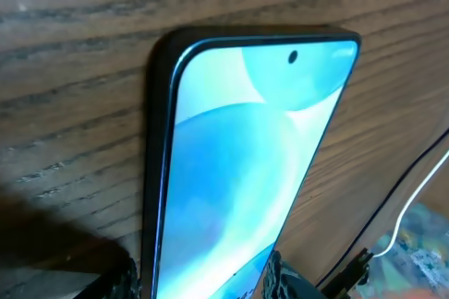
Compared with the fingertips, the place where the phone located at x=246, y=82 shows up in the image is higher.
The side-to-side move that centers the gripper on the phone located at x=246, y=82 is 1.1cm to the right.
